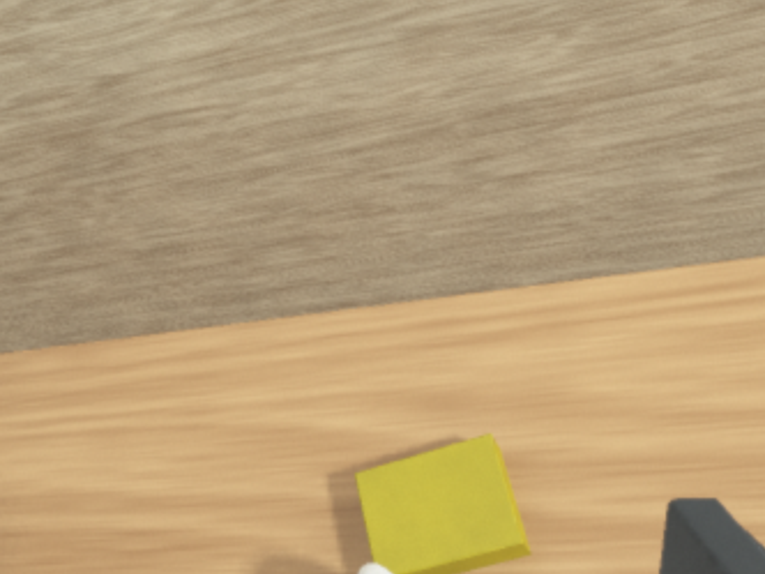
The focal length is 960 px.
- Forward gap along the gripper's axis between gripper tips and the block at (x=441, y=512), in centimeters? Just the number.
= 29.6
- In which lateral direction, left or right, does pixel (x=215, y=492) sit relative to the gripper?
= left
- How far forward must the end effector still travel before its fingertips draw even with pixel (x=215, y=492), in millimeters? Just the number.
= 369
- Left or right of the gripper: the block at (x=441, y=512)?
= right
